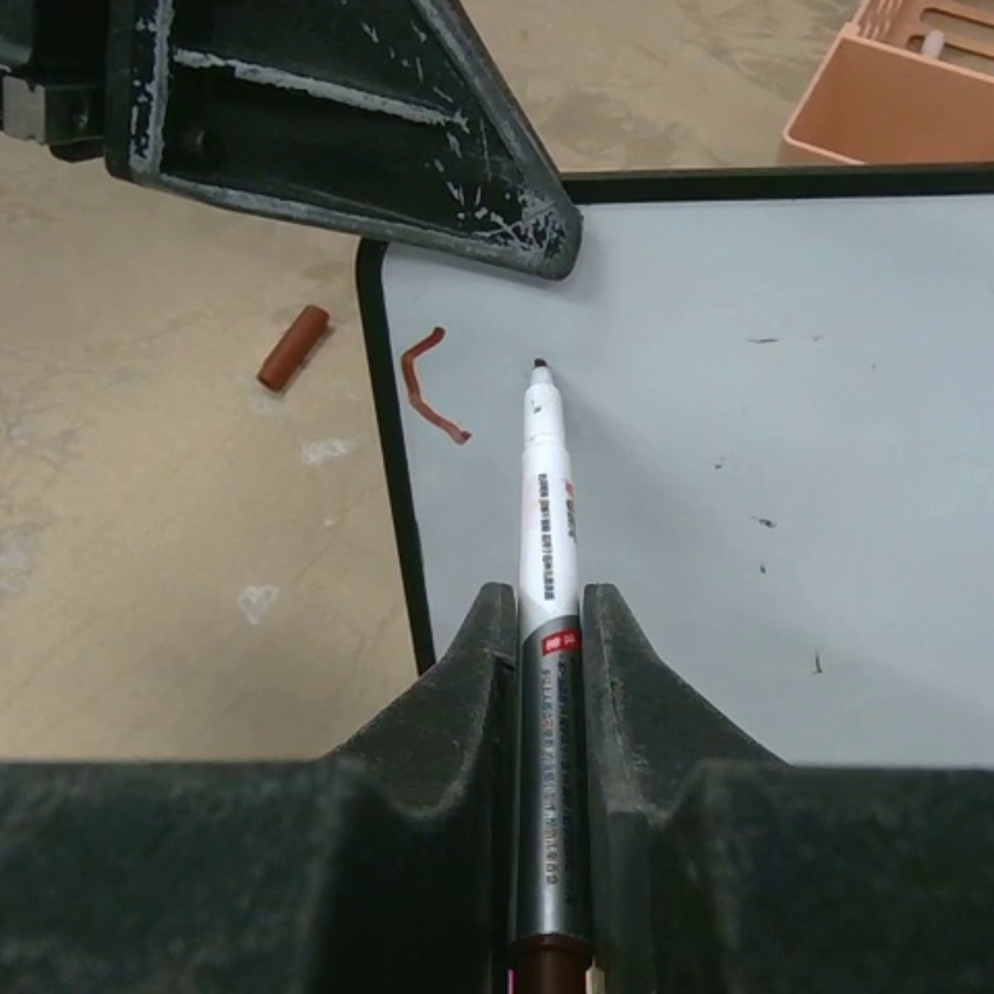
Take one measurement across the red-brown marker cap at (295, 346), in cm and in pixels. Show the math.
Physical span ≈ 4.2 cm
Endpoints: (267, 386), (321, 310)
Span in pixels = √((321 − 267)² + (386 − 310)²) = 93 px
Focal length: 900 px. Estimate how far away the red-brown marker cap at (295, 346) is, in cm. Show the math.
Depth = focal length × physical span / span in pixels = 900 × 4.2 / 93 = 40.6 cm
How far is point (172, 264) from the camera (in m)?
0.43
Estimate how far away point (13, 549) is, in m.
0.37
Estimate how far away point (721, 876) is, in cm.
3.2
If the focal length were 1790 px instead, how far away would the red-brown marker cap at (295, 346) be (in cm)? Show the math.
Depth = focal length × physical span / span in pixels = 1790 × 4.2 / 93 = 80.8 cm
